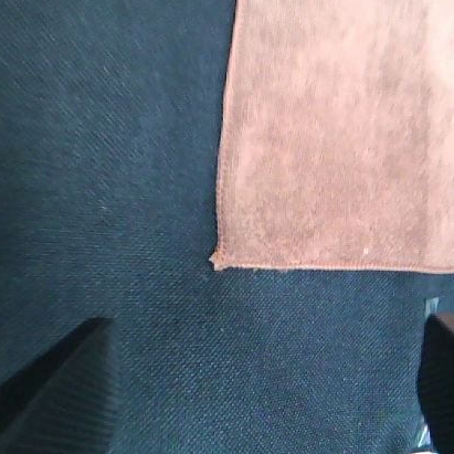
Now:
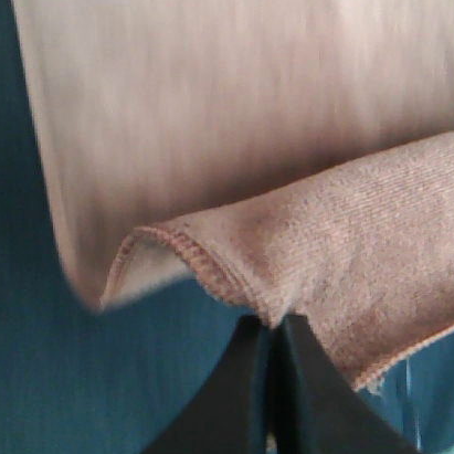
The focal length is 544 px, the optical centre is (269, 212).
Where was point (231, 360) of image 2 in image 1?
on the gripper
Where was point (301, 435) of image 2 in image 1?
on the gripper
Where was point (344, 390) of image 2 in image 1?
on the gripper
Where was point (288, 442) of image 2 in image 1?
on the gripper
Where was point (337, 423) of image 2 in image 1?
on the gripper
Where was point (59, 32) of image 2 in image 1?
out of view
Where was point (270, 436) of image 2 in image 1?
on the gripper
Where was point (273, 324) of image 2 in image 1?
on the gripper
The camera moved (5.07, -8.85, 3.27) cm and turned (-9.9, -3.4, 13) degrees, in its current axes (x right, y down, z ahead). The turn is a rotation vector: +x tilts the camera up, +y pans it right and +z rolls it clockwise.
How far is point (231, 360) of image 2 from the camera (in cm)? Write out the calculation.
Same point in image 1: it moves with the camera, so can't triangulate
Depth ~ 9.5 cm
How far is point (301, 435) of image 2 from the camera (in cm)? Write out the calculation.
Same point in image 1: it moves with the camera, so can't triangulate
Depth ~ 7.6 cm
